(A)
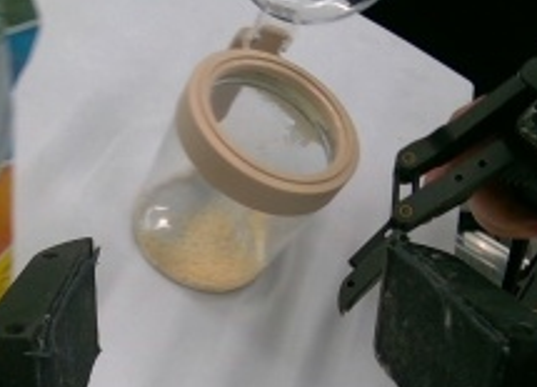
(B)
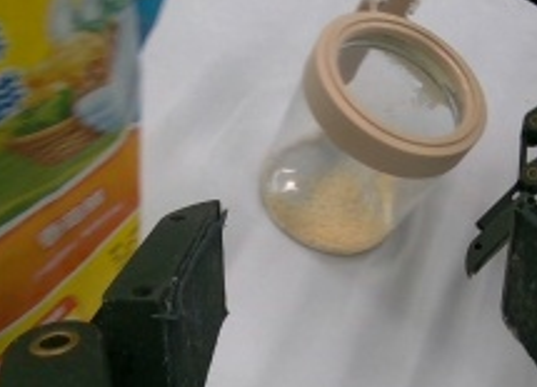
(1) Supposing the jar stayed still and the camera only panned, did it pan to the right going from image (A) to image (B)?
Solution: No
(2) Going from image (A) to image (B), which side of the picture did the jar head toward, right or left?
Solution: Right
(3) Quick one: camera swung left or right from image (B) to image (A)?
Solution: Right
